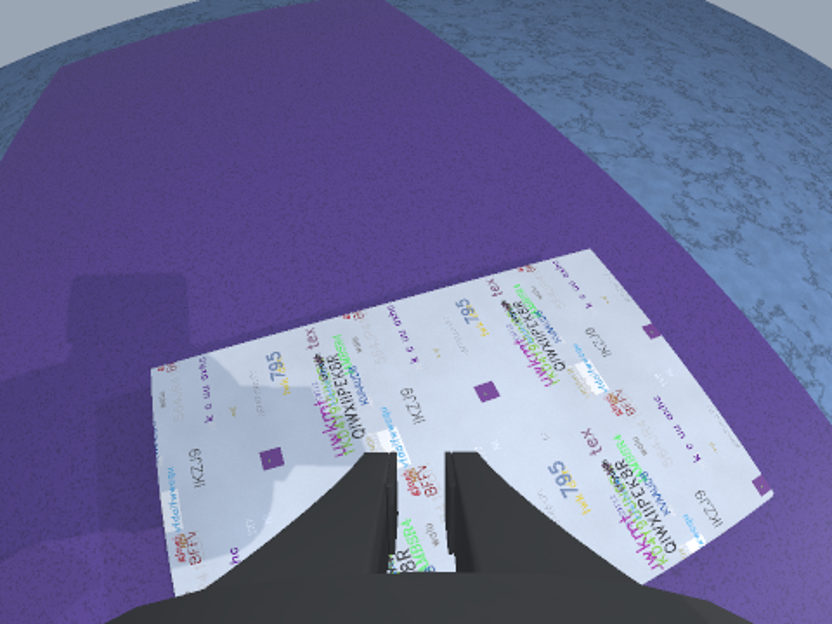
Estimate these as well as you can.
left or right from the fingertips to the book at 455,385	right
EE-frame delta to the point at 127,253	left: 8 in; up: 2 in; forward: 8 in
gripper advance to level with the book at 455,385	4 in
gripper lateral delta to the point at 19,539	left: 8 in
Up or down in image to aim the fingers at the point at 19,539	down
